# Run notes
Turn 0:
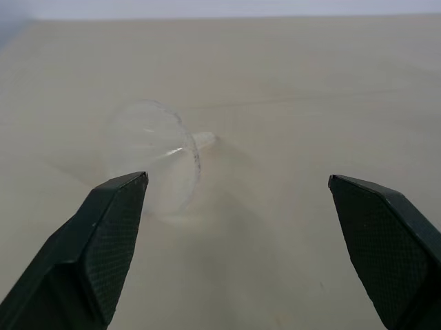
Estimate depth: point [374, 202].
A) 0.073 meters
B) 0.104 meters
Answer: A) 0.073 meters
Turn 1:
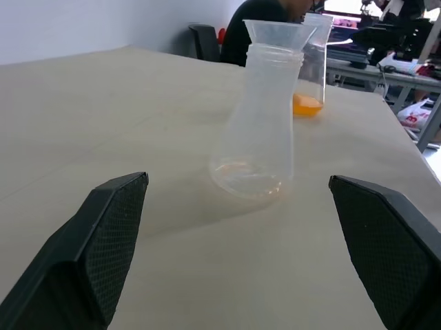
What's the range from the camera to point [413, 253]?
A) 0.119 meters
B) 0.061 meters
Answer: B) 0.061 meters
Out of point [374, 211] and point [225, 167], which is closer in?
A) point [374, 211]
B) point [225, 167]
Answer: A) point [374, 211]
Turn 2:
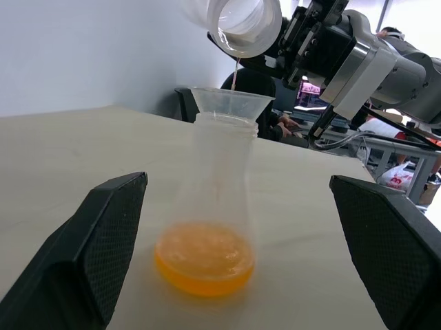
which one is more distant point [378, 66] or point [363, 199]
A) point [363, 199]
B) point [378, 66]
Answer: B) point [378, 66]
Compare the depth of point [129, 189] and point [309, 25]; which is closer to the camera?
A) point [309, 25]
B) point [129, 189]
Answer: B) point [129, 189]
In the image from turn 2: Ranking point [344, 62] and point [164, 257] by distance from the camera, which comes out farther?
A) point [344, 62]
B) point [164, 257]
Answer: B) point [164, 257]
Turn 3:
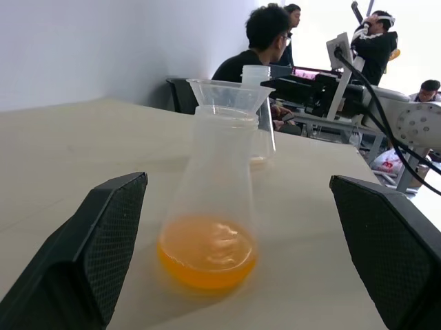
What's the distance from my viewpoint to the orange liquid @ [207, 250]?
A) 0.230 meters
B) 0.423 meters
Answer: A) 0.230 meters
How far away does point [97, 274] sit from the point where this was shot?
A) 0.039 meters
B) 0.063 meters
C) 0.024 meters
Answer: B) 0.063 meters
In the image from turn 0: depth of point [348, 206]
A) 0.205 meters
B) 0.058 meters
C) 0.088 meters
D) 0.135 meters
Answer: C) 0.088 meters
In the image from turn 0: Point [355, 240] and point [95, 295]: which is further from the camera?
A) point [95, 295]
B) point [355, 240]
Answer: B) point [355, 240]
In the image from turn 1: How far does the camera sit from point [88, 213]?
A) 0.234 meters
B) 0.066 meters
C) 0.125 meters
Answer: B) 0.066 meters
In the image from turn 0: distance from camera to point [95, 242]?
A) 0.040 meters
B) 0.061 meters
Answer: B) 0.061 meters
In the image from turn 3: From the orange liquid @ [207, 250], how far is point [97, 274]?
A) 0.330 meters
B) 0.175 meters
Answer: B) 0.175 meters
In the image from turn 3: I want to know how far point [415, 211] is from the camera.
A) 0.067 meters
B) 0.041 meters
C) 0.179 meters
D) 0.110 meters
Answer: A) 0.067 meters
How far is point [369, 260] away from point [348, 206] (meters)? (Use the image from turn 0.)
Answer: 0.018 meters
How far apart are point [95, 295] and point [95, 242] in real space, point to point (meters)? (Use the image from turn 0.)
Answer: 0.012 meters
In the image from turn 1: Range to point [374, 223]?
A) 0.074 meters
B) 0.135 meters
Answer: A) 0.074 meters
